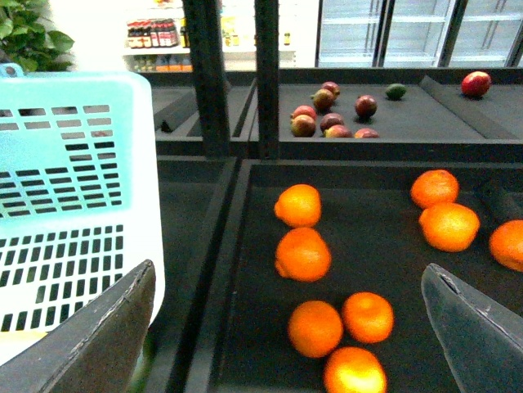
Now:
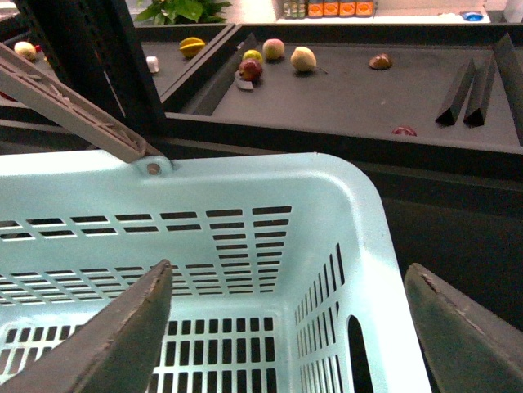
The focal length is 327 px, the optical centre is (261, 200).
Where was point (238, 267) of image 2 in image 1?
[87, 171]
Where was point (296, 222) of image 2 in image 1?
[115, 120]
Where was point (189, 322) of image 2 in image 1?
[54, 233]
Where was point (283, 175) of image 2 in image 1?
[97, 79]
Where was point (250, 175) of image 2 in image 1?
[76, 78]
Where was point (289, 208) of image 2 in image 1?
[108, 107]
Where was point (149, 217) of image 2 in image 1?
[12, 116]
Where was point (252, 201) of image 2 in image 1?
[81, 98]
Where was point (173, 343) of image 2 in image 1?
[39, 248]
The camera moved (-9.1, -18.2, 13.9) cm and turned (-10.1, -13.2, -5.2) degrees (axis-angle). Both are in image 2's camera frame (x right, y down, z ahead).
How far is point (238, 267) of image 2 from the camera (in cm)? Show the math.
Same point in image 1: (87, 171)
Lens distortion: small
Without the rotation = (87, 171) rotated by (10.1, 13.2, 5.2) degrees = (176, 105)
Parallax in y = 105 - 267 = -162 px
Pixels from centre = 105 - 200 = -95 px
Depth = (focal length * move down - pixels from centre * move ahead) / parallax = (327 * (-18.2) - (-95) * 13.9) / (-162) = (-5951.4 - (-1320.5)) / (-162) = -4630.9 / (-162) = 28.6 cm
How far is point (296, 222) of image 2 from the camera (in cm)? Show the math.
Same point in image 1: (115, 120)
Lens distortion: small
Without the rotation = (115, 120) rotated by (10.1, 13.2, 5.2) degrees = (202, 54)
Parallax in y = 54 - 222 = -168 px
Pixels from centre = 54 - 200 = -146 px
Depth = (focal length * move down - pixels from centre * move ahead) / parallax = (327 * (-18.2) - (-146) * 13.9) / (-168) = (-5951.4 - (-2029.4)) / (-168) = -3922 / (-168) = 23.3 cm
